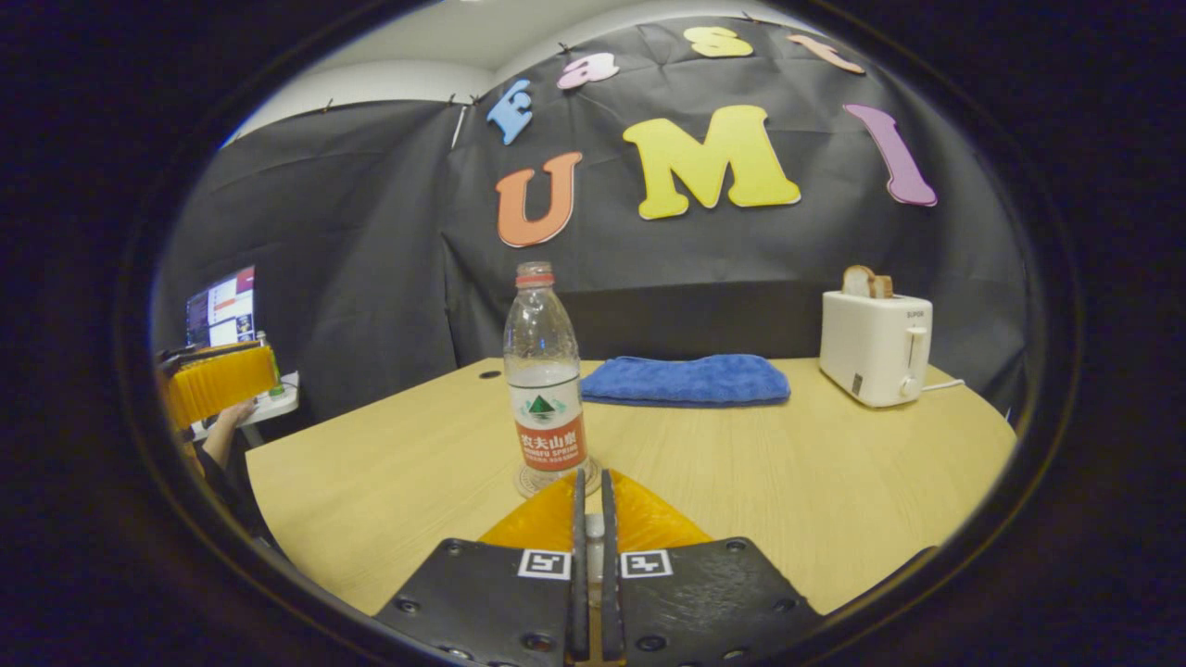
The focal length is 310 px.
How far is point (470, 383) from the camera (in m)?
0.729
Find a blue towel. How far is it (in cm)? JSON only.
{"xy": [723, 381], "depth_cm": 46.8}
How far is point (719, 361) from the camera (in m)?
0.553
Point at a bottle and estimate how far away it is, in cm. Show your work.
Location: (541, 358)
Edges: (508, 382), (579, 375)
Size in the image = sqrt((579 - 508)**2 + (382 - 375)**2) = 71 px
Real size ~ 5.7 cm
Depth = focal length * real size / size in the image = 310 * 5.7 / 71 = 24.9 cm
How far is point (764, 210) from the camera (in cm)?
48.3
